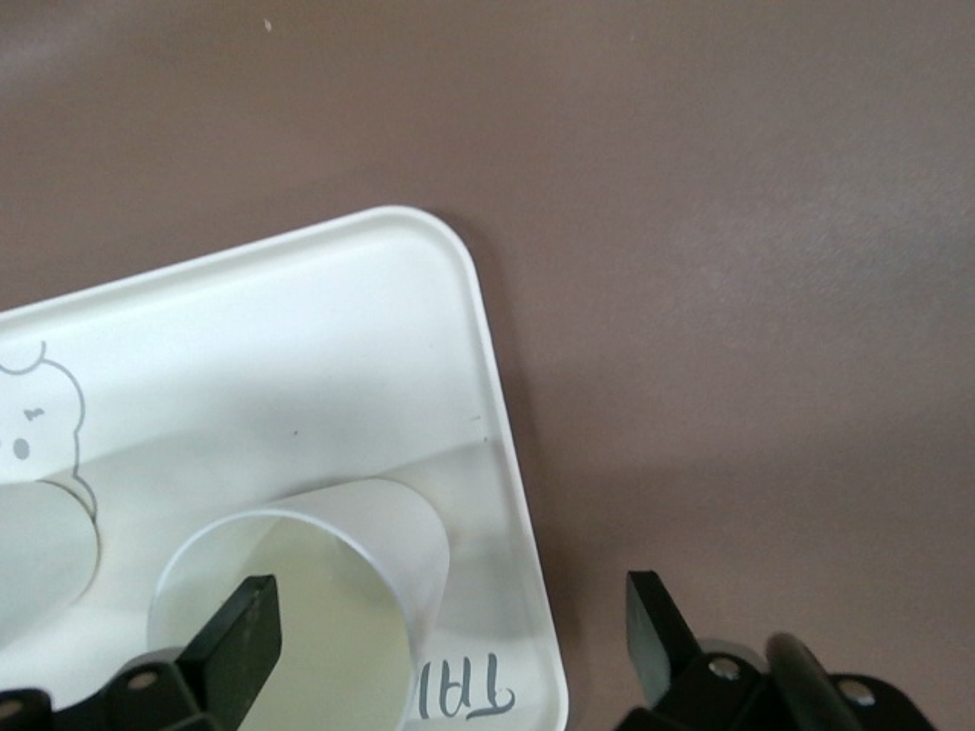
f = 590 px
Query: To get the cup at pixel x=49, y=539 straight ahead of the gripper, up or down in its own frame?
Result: down
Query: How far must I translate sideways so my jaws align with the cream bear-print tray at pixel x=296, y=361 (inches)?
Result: left: 2.7
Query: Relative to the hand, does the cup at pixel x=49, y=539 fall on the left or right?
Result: left
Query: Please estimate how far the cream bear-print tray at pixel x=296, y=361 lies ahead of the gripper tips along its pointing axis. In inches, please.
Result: 3.3
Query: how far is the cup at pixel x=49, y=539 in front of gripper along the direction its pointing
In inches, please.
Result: 3.4
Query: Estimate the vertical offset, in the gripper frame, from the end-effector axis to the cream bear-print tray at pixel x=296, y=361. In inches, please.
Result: up: 2.1
